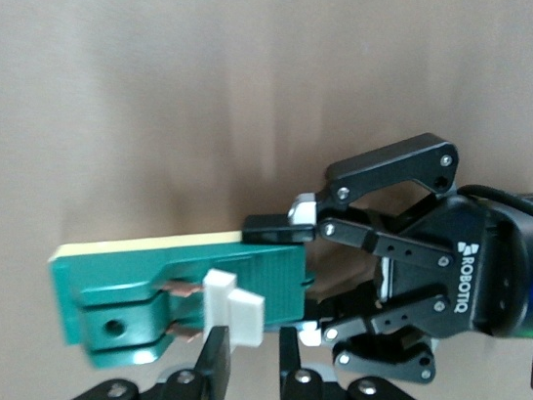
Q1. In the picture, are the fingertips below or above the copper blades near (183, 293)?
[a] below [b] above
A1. a

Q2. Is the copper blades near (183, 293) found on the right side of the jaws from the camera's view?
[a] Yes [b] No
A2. b

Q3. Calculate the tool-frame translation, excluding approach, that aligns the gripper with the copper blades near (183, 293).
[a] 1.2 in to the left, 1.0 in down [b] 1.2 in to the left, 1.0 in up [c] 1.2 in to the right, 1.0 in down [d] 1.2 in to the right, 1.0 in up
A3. b

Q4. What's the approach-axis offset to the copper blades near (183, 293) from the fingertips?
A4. 0.3 in

